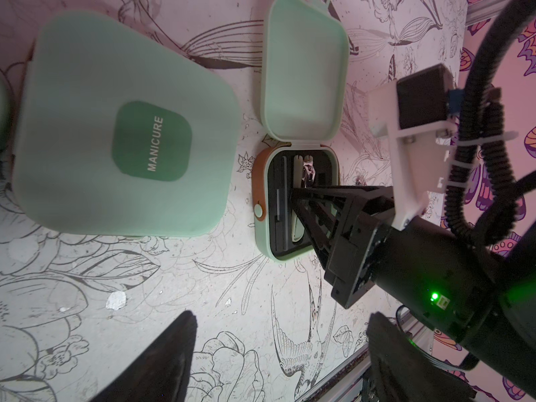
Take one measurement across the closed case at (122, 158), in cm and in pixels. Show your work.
Real span ≈ 10.5 cm
Opposite edges: (110, 234), (144, 36)
Apparent span = √((144 - 110)² + (234 - 36)²) = 201 px
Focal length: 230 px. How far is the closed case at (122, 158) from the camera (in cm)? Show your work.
Depth = focal length × real span / apparent span = 230 × 10.5 / 201 = 12.0 cm
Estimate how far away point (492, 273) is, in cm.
11.9
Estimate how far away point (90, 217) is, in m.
0.12
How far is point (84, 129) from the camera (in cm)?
11.5
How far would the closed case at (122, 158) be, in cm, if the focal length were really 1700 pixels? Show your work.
Depth = focal length × real span / apparent span = 1700 × 10.5 / 201 = 88.8 cm
